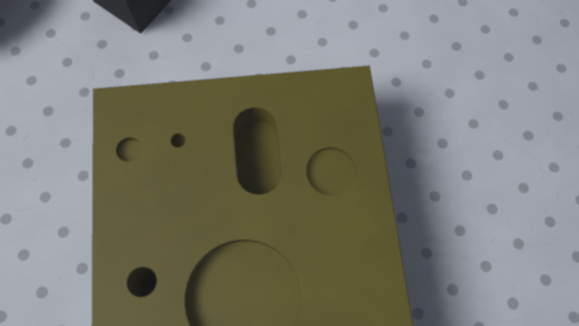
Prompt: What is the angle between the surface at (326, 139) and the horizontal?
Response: Approx. 0 deg

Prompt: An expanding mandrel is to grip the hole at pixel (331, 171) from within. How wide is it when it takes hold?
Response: Approx. 2.3 cm

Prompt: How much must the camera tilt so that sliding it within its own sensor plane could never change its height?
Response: Approx. 17 deg

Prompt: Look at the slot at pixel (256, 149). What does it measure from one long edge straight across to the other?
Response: Approx. 2.0 cm

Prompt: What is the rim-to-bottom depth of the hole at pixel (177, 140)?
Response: Approx. 0.7 cm

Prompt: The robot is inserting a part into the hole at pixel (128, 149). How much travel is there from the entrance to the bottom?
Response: Approx. 0.4 cm

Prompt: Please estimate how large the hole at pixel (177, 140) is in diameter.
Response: Approx. 0.7 cm

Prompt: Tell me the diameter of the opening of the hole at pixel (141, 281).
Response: Approx. 1.3 cm

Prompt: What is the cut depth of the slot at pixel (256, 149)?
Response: Approx. 1.7 cm

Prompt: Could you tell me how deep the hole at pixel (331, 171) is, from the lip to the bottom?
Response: Approx. 0.3 cm

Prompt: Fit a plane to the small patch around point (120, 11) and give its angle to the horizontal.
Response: Approx. 90 deg

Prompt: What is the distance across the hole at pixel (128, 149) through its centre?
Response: Approx. 1.2 cm

